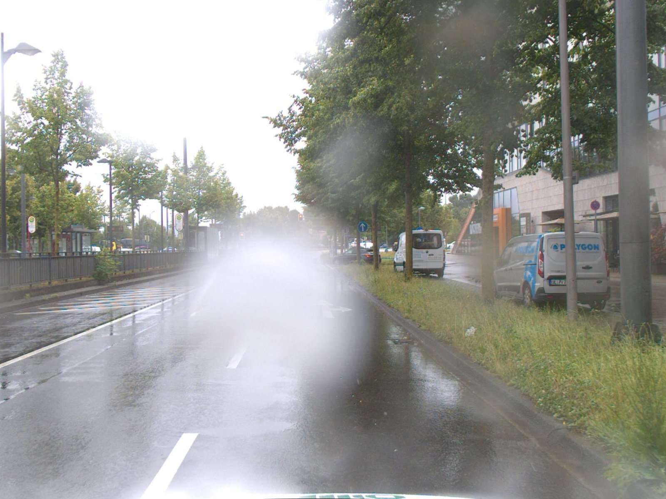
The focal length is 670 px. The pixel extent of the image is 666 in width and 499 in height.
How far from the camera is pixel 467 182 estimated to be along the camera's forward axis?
69.1 ft

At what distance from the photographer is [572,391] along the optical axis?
5930 mm

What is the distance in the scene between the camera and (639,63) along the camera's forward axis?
25.3ft

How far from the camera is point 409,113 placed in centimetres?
2113

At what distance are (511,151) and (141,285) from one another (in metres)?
18.8

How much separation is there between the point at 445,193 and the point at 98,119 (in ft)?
39.3

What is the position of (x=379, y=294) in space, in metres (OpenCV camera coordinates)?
(1.40, 1.27, 20.13)

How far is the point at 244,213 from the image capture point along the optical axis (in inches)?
2829

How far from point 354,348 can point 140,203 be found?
556 inches

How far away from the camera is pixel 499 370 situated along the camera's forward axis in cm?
774

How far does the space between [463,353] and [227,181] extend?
183 ft

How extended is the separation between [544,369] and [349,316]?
31610 mm

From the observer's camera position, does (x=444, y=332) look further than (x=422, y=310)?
No

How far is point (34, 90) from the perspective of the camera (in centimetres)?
2237

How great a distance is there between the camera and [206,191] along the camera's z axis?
5202 centimetres

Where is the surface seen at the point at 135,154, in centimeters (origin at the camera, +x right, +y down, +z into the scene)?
(-929, -425, 3140)

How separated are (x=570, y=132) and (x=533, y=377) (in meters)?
6.84

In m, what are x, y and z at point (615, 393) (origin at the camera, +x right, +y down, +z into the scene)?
(2.10, 1.03, 5.07)

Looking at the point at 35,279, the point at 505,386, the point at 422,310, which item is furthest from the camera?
the point at 35,279

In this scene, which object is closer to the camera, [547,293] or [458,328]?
[458,328]

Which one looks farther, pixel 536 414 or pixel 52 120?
pixel 52 120

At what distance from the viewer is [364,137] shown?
19691 millimetres

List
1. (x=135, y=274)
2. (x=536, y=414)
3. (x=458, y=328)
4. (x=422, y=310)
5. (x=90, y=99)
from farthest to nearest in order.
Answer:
(x=135, y=274), (x=90, y=99), (x=422, y=310), (x=458, y=328), (x=536, y=414)
